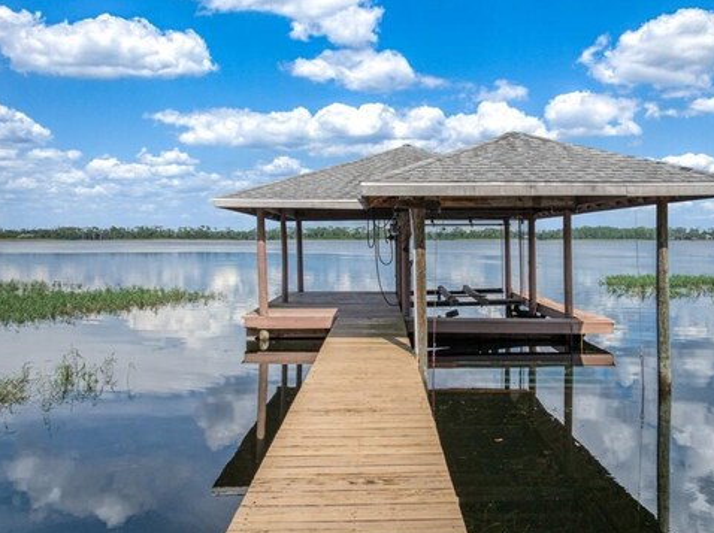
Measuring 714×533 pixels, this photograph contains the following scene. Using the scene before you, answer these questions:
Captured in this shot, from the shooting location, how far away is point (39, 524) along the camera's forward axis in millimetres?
6083

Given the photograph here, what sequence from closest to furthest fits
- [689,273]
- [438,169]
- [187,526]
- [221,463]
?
[187,526] → [221,463] → [438,169] → [689,273]

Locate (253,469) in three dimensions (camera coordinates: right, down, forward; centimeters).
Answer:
(-108, 211, 728)

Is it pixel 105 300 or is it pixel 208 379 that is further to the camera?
pixel 105 300

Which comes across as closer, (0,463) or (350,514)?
(350,514)

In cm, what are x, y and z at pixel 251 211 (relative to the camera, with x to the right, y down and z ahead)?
(-212, -113, 1388)

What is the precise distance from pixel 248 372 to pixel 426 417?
20.6ft

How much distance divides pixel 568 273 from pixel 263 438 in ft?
25.0

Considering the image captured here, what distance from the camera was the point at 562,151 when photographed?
9858 millimetres

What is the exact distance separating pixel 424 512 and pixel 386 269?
3389 centimetres

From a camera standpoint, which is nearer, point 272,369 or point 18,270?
point 272,369

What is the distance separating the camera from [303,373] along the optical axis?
12.1m

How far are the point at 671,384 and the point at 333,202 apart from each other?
257 inches

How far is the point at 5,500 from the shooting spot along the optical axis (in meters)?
6.63

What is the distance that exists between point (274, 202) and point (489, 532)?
8378 millimetres

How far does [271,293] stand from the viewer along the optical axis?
25790mm

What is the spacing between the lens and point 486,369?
1195 cm

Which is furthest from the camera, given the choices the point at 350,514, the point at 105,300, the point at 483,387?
the point at 105,300

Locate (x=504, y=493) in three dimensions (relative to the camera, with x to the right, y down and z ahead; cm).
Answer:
(136, 208, 630)

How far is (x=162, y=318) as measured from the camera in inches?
749

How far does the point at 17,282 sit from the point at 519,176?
24797mm

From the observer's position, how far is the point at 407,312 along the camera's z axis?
1375 cm

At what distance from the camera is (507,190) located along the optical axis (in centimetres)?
824
